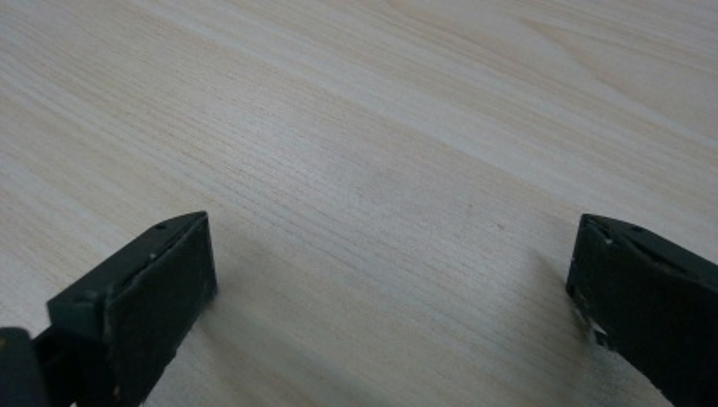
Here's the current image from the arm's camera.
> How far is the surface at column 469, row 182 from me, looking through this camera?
~113 mm
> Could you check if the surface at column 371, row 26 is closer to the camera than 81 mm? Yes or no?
no
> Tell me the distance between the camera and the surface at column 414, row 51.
~137 mm
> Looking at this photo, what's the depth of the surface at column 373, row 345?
~93 mm
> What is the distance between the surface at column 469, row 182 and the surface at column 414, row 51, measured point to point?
~57 mm
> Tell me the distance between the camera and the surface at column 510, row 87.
~130 mm
